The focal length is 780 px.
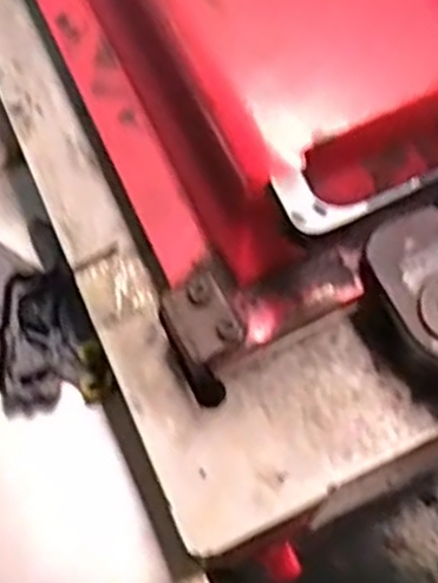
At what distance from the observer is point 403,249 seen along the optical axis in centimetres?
47.4

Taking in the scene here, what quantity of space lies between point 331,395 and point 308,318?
5.9 centimetres

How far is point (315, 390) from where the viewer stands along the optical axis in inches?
20.19

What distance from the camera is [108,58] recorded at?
1.835 ft

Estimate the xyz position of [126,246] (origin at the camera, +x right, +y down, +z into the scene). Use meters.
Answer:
(-0.065, -0.033, 0.558)

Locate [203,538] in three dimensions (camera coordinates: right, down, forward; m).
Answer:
(-0.009, 0.148, 0.489)

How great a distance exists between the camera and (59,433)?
0.672 m

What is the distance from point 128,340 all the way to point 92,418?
0.530 ft

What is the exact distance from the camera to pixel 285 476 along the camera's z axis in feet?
1.636

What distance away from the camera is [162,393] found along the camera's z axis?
20.53 inches

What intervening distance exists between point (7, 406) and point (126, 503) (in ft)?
0.428

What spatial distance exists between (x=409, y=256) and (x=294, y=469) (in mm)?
150

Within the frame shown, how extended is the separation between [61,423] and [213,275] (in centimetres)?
24.9

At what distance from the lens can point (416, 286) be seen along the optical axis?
45.6cm

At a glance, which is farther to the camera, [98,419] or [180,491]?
[98,419]

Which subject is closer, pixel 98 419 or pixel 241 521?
pixel 241 521

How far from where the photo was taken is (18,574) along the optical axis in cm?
63.9

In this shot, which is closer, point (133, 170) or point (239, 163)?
point (239, 163)

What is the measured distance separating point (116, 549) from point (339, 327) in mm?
263

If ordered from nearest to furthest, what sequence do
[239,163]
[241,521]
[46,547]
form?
[239,163] → [241,521] → [46,547]

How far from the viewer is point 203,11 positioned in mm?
465

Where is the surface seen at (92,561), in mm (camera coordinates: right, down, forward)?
(-98, 209, 635)

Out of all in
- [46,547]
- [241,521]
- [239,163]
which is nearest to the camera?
[239,163]
